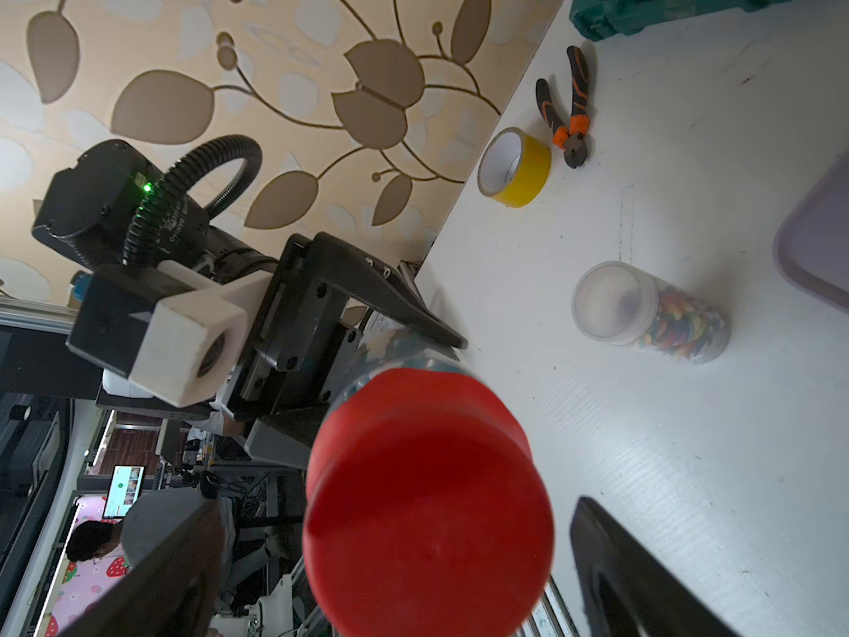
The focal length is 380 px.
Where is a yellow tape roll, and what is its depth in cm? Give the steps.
Pixel: (514, 165)
Edge pixels: (484, 151), (543, 186)
Size in the image = √((543 - 484)² + (186 - 151)²) = 69 px
Real size ≈ 10.0 cm
Distance = focal length × real size / size in the image = 380 × 10.0 / 69 = 55.1 cm
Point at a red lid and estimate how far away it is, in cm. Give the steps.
Pixel: (428, 528)
Edge pixels: (307, 511), (550, 511)
Size in the image = 550 - 307 = 243 px
Real size ≈ 5.6 cm
Distance = focal length × real size / size in the image = 380 × 5.6 / 243 = 8.8 cm
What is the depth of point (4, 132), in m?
0.545
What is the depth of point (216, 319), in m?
0.124
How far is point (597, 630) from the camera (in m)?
0.084
